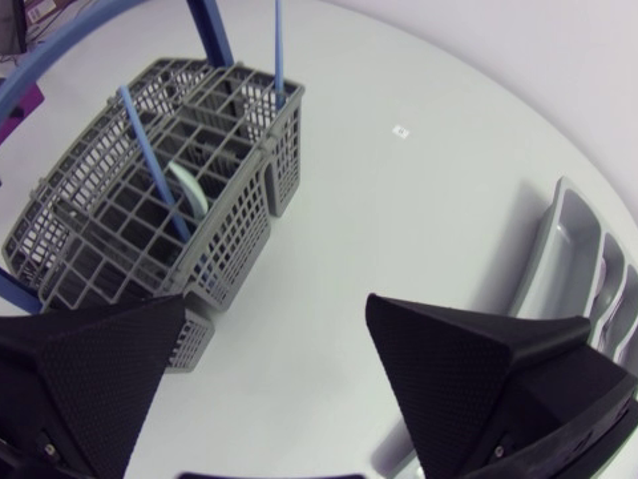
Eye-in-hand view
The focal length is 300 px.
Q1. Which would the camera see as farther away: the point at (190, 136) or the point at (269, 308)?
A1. The point at (269, 308).

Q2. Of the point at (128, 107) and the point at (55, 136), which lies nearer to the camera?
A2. The point at (128, 107).

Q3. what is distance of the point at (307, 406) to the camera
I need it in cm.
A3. 21.8 centimetres.

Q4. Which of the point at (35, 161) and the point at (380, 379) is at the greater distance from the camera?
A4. The point at (35, 161).

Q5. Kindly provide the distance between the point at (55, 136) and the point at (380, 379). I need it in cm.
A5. 55.1 centimetres.

